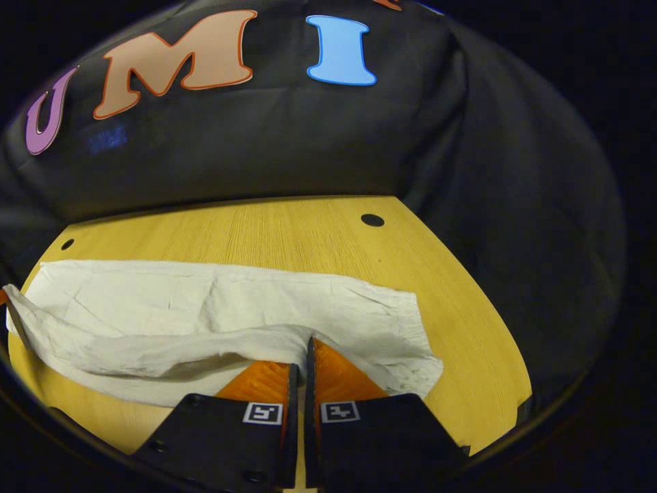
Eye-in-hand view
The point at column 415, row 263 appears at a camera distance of 40 cm.
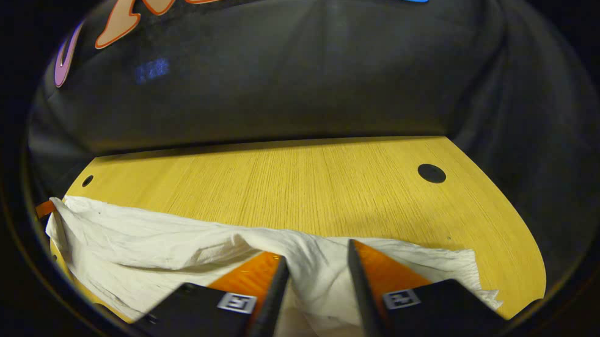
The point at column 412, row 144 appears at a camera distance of 36 cm.
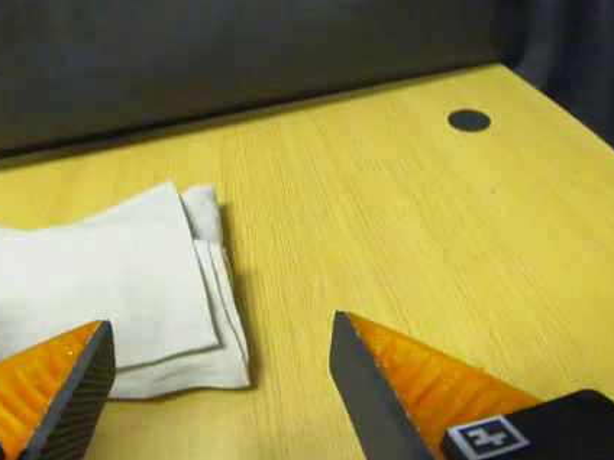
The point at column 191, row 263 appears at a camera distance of 36 cm.
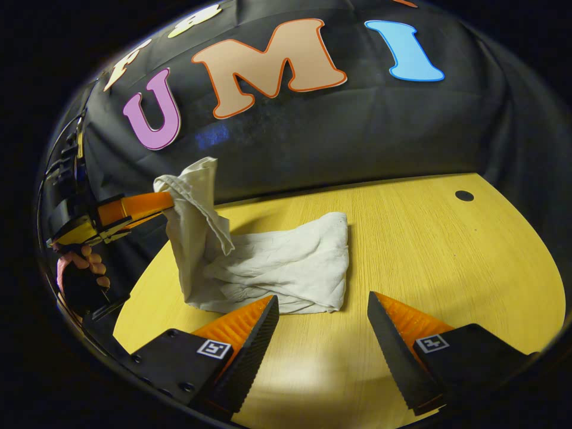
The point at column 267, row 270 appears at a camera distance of 32 cm.
